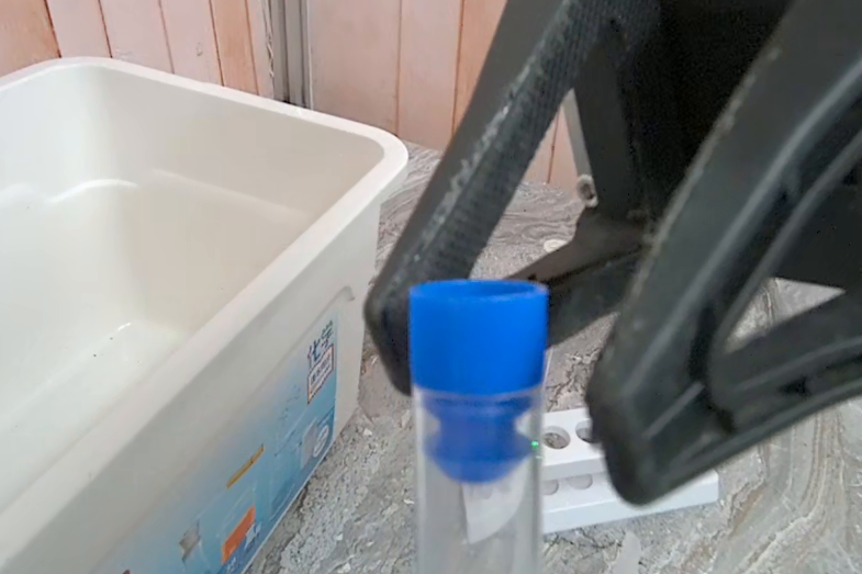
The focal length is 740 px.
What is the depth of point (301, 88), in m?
0.891
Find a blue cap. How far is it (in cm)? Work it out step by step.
Pixel: (476, 325)
Opposite edges: (413, 381), (543, 381)
Span in the image = 543 - 413 = 130 px
Real span ≈ 1.4 cm
Depth = focal length * real span / span in the image = 740 * 1.4 / 130 = 8.0 cm
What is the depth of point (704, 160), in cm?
8.5
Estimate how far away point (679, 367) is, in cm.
8.5
